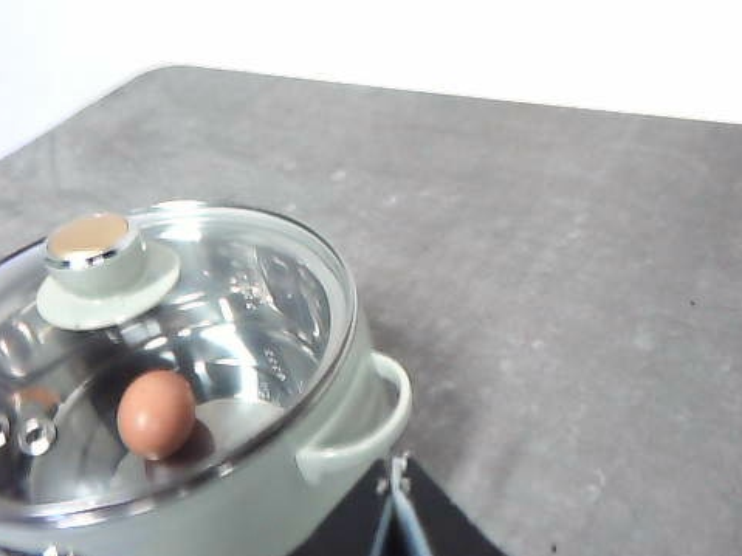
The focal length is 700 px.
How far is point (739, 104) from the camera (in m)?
0.702
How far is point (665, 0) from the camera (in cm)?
67.1
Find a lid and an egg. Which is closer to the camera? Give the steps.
Lid: at (233, 298), depth ≈ 45.2 cm
Egg: at (157, 420), depth ≈ 39.4 cm
Depths: 39.4 < 45.2
Closer to the camera: egg
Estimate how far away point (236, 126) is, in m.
0.845
